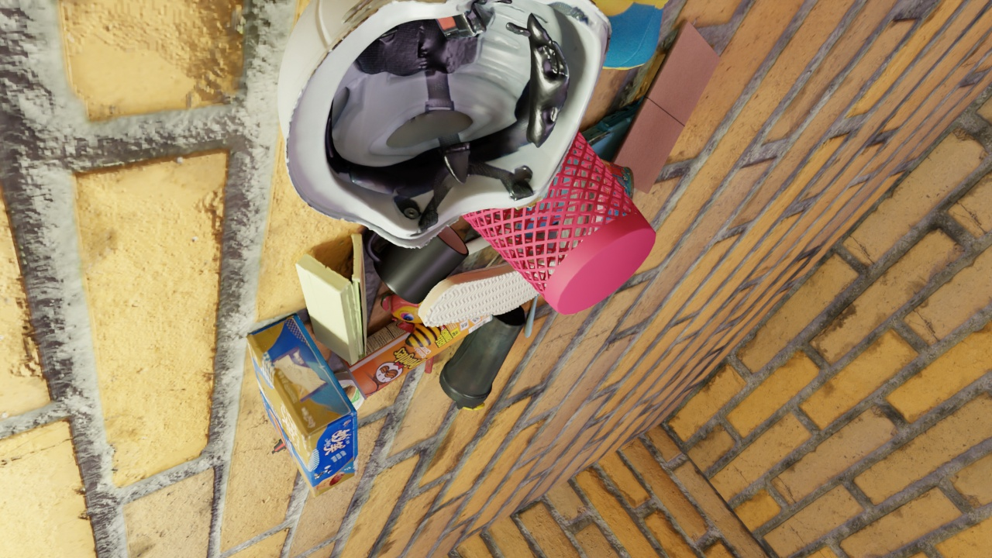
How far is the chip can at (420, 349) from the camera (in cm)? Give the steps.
Edges: (346, 393), (490, 317)
True size across the line of sight ≈ 23.5 cm
Size in the image = √((490 - 346)² + (393 - 317)²) = 163 px
Focal length ≈ 710 px
Depth = focal length · true size / size in the image = 710 · 23.5 / 163 = 102.4 cm
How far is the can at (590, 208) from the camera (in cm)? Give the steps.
Edges: (571, 148), (571, 250)
True size across the line of sight ≈ 12.5 cm
Size in the image = 250 - 148 = 102 px
Depth = focal length · true size / size in the image = 710 · 12.5 / 102 = 87.0 cm
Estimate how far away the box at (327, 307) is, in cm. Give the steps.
Edges: (352, 234), (357, 361)
True size across the line of sight ≈ 15.2 cm
Size in the image = √((357 - 352)² + (361 - 234)²) = 127 px
Depth = focal length · true size / size in the image = 710 · 15.2 / 127 = 85.0 cm
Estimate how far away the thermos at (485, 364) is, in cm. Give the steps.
Edges: (520, 307), (469, 409)
True size across the line of sight ≈ 19.6 cm
Size in the image = √((520 - 469)² + (409 - 307)²) = 114 px
Depth = focal length · true size / size in the image = 710 · 19.6 / 114 = 122.1 cm
